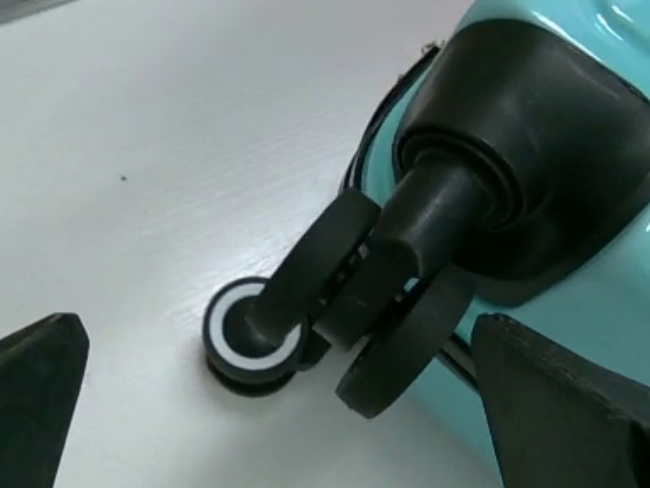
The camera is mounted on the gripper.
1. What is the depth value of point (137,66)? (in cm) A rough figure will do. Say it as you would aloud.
Forty-two centimetres
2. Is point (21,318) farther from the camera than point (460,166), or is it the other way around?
Point (21,318)
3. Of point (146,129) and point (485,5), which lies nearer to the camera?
Point (485,5)
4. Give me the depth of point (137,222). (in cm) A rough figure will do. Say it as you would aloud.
Thirty-eight centimetres
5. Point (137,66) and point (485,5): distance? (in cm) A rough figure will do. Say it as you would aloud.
Twenty-eight centimetres
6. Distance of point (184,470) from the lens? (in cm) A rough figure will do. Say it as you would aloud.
Thirty-four centimetres
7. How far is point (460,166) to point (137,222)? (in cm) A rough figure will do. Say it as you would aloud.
Twenty-five centimetres
